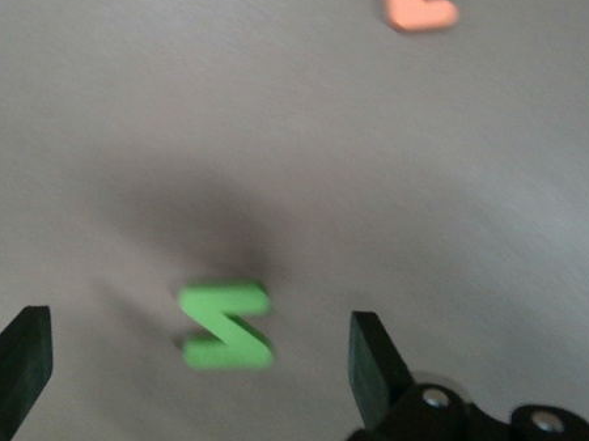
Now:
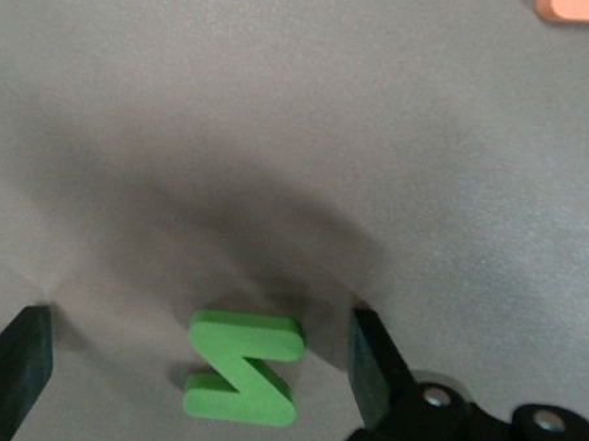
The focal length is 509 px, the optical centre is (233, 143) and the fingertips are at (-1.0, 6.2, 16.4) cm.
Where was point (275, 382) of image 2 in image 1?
[253, 332]
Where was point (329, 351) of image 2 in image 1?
[290, 303]
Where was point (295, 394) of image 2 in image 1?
[270, 341]
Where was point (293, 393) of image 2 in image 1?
[268, 340]
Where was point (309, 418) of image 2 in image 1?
[284, 359]
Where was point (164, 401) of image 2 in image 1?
[163, 353]
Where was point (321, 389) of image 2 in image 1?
[288, 333]
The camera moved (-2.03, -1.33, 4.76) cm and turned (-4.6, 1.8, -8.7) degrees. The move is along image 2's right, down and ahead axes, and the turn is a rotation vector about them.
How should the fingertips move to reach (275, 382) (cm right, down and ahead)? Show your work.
In image 1: (253, 332)
Lens distortion: small
Corrected for the turn = (253, 332) rotated by (4.6, -1.8, 8.7) degrees = (212, 287)
Shift in y = 287 − 382 = -95 px
Pixels from centre = 287 − 143 = 144 px
Depth = (focal length × move down − pixels from centre × move ahead) / shift = (509 × (-1.33) − 144 × 4.76) / (-95) = (-676.97 − 685.44) / (-95) = -1362.41 / (-95) = 14.3 cm
Right of the camera = (x − centre x) × depth / focal length = (275 − 233) × 14.3 / 509 = 1.2 cm
Down from the camera = (y − centre y) × depth / focal length = (382 − 143) × 14.3 / 509 = 6.7 cm
Offset = (right, down, depth) − fingertips = (1.2, 6.7, 14.3) − (-1.0, 6.2, 16.4) = (2.2, 0.5, -2.1) cm
Would closing now pinch that exact spot? maybe
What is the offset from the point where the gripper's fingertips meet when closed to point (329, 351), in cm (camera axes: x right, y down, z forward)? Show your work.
In image 1: (290, 303)
Lens distortion: small
Corrected for the turn = (290, 303) rotated by (4.6, -1.8, 8.7) degrees = (252, 264)
Shift in y = 264 − 351 = -87 px
Pixels from centre = 264 − 143 = 121 px
Depth = (focal length × move down − pixels from centre × move ahead) / shift = (509 × (-1.33) − 121 × 4.76) / (-87) = (-676.97 − 575.96) / (-87) = -1252.93 / (-87) = 14.4 cm
Right of the camera = (x − centre x) × depth / focal length = (329 − 233) × 14.4 / 509 = 2.7 cm
Down from the camera = (y − centre y) × depth / focal length = (351 − 143) × 14.4 / 509 = 5.9 cm
Offset = (right, down, depth) − fingertips = (2.7, 5.9, 14.4) − (-1.0, 6.2, 16.4) = (3.7, -0.3, -2.0) cm
Would closing now pinch that exact spot? maybe
